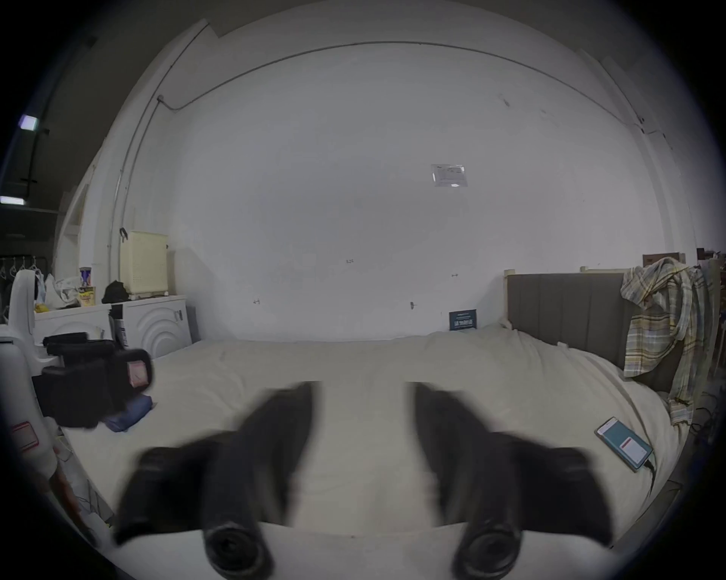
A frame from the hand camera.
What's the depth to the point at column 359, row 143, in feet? 3.9ft.
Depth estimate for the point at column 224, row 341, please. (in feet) 3.9ft.
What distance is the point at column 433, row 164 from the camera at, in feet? 3.8ft.
